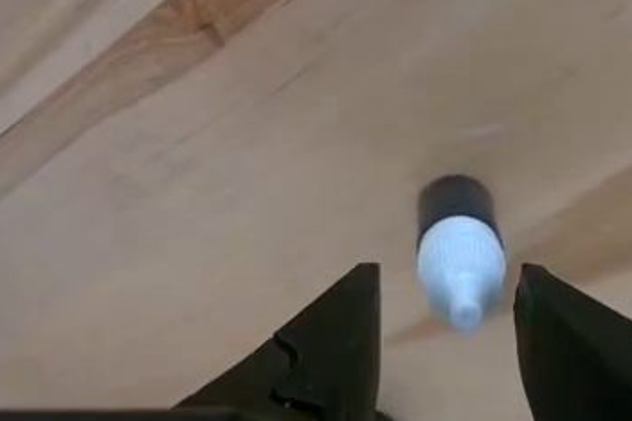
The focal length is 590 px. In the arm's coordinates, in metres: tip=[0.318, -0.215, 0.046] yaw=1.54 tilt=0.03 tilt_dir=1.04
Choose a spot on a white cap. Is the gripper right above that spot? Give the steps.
White cap: at (456, 241)
Where the gripper would land: (456, 296)
Gap right in the picture ≈ 0.001 m
Gap up in the picture ≈ 0.006 m
Picture right, in the arm's axes = (cos(yaw), sin(yaw)) = (cos(1.54), sin(1.54)) = (0.031, 1.000)
Picture up, in the arm's axes = (-sin(yaw), cos(yaw)) = (-1.000, 0.031)
Move = gap right * picture right + gap up * picture up = 0.001 * (0.031, 1.000) + 0.006 * (-1.000, 0.031) = (-0.006, 0.001) m
Goal = tip + move = (0.318, -0.215) + (-0.006, 0.001) = (0.312, -0.214) m
Length of the move = sqrt((-0.006)^2 + 0.001^2) = 0.006 m
Lined up (within 0.02 m)? 0.006 < 0.02, so yes
